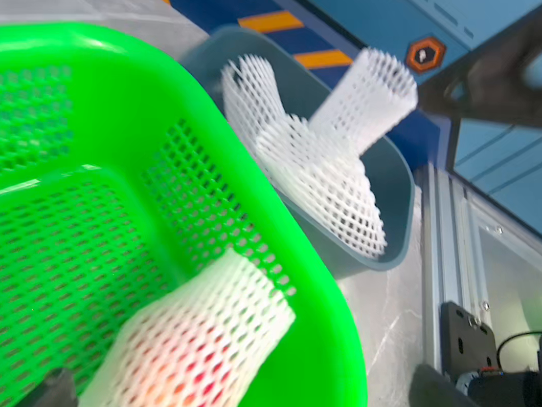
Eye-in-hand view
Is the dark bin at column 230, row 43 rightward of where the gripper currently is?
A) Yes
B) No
B
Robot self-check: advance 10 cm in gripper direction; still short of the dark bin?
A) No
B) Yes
B
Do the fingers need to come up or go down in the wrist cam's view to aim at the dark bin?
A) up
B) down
A
